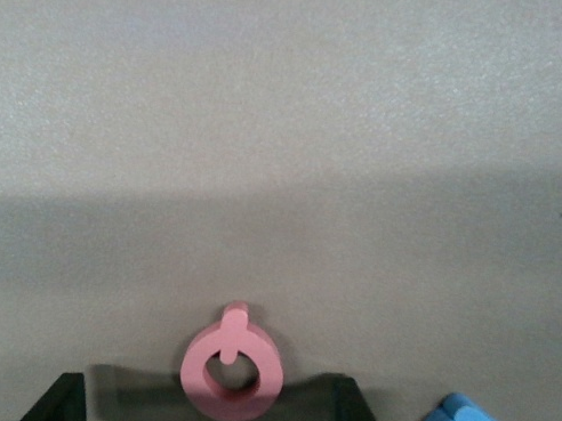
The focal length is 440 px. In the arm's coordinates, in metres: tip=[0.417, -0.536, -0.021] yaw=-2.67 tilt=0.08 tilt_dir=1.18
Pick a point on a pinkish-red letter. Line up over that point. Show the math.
Pinkish-red letter: at (230, 372)
Where the gripper would land: (208, 400)
Error right in the image ≈ 0.009 m
Error up in the image ≈ 0.018 m
Image right, in the arm's axes = (cos(yaw), sin(yaw)) = (cos(-2.67), sin(-2.67)) = (-0.891, -0.454)
Image up, in the arm's axes = (-sin(yaw), cos(yaw)) = (0.454, -0.891)
Move = error right × image right + error up × image up = 0.009 × (-0.891, -0.454) + 0.018 × (0.454, -0.891) = (0.000, -0.020) m
Target = tip + move = (0.417, -0.536) + (0.000, -0.020) = (0.417, -0.556) m
Distance to move = √(0.000² + (-0.020)²) = 0.02000 m
Lined up already (within 0.02 m)? 0.02000 ≥ 0.02, so no
